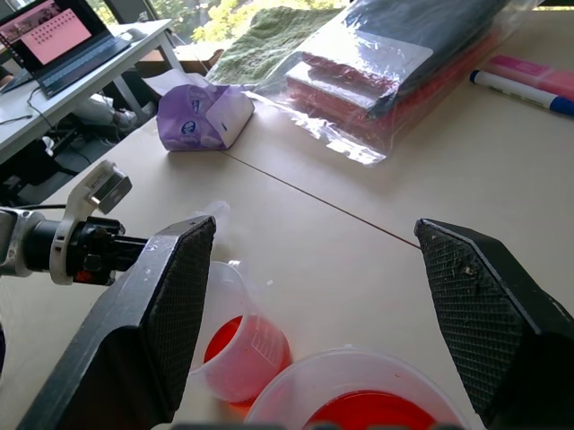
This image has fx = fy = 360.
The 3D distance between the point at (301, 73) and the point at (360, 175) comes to 18.2cm.
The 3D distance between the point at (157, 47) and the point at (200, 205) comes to 115.9cm.
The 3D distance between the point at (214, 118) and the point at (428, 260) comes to 41.8cm.
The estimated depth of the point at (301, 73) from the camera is 46.7cm.
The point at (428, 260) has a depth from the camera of 9.8cm.
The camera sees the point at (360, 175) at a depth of 37.4cm.
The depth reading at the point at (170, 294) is 6.8cm.
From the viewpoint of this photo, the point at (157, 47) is 133.9cm away.
